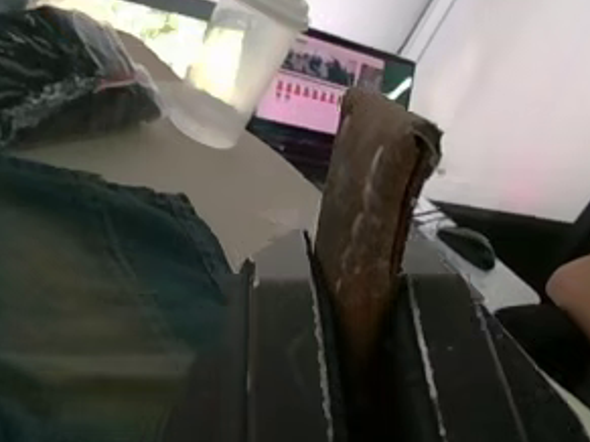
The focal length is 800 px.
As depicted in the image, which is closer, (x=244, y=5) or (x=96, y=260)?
(x=96, y=260)

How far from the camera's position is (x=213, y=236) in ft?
1.72

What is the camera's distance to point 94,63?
0.54 metres

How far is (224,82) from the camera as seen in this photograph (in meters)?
0.66

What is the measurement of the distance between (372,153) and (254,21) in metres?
0.59

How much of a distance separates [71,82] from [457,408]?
19.59 inches

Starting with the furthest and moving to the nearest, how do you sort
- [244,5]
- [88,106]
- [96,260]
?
[244,5] → [88,106] → [96,260]

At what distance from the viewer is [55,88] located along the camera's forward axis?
1.674ft

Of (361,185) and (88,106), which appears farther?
(88,106)

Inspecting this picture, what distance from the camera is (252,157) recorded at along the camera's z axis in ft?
2.34

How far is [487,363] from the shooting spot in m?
0.07

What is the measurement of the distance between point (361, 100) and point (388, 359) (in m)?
0.03

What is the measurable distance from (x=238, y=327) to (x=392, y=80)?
1205mm

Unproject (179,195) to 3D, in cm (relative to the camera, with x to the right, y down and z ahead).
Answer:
(-7.7, -1.7, 53.4)

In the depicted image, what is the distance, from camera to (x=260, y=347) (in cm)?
6.8

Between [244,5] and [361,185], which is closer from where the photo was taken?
[361,185]

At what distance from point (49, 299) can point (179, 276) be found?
0.313ft

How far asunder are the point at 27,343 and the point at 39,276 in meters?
0.06

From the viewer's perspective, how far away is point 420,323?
0.07m

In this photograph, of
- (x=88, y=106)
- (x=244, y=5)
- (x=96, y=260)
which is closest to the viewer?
(x=96, y=260)

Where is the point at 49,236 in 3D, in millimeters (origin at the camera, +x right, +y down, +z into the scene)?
(-132, 8, 426)

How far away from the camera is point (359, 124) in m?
0.08

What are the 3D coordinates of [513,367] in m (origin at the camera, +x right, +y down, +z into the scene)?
(0.018, 0.012, 0.068)
